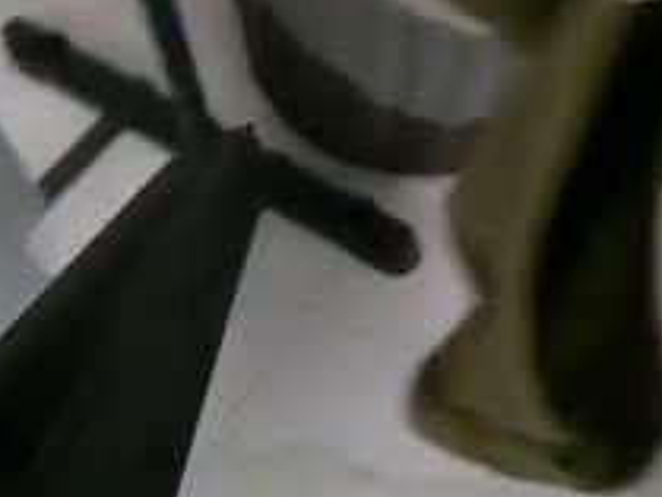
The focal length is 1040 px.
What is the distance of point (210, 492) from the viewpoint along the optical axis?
77.8 centimetres

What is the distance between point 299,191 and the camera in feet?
2.795

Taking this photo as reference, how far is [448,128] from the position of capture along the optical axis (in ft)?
2.494

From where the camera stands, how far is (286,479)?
0.776 m

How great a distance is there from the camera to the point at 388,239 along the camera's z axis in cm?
83.2

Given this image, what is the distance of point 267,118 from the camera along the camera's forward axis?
90.8 centimetres

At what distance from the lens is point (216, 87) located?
92.7cm

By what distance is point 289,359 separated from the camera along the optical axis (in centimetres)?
81.7

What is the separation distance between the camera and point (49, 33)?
3.032 ft
